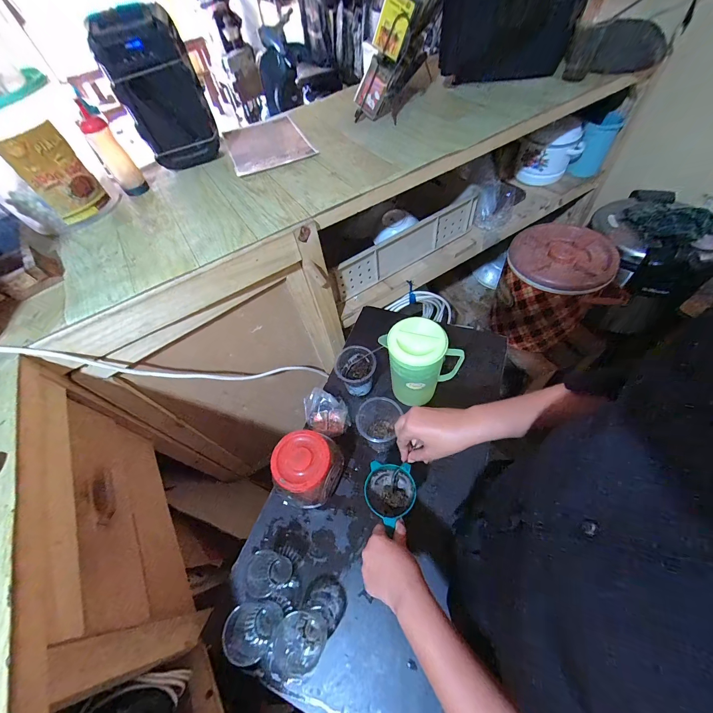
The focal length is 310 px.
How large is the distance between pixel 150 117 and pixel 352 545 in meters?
1.066

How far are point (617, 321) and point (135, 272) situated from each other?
142.6 centimetres

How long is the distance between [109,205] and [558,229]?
3.994ft

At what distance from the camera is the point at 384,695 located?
47.5cm

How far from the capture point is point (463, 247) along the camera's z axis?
1.061 m

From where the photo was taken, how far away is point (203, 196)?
763 mm

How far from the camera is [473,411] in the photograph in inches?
16.67

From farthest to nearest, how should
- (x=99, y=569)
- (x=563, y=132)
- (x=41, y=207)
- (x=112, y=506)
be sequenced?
(x=563, y=132) > (x=41, y=207) > (x=112, y=506) > (x=99, y=569)

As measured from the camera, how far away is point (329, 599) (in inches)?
21.46

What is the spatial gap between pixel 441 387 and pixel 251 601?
1.863 ft

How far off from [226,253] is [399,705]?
817 mm

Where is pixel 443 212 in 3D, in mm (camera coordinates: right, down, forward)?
(260, -432, 932)

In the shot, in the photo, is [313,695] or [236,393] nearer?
[313,695]

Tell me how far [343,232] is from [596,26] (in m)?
0.892

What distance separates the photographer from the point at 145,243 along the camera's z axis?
0.679 meters

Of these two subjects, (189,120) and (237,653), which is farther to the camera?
(189,120)

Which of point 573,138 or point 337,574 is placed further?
point 573,138

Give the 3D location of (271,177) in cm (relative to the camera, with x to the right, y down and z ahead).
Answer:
(-21.2, -44.8, 78.1)

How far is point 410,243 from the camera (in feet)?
3.115

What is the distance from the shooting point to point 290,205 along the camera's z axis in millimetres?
696

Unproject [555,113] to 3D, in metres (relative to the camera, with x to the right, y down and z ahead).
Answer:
(0.539, -0.657, 0.842)

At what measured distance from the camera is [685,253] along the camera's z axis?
2.913 ft

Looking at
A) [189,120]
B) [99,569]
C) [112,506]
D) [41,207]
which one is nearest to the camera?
[99,569]
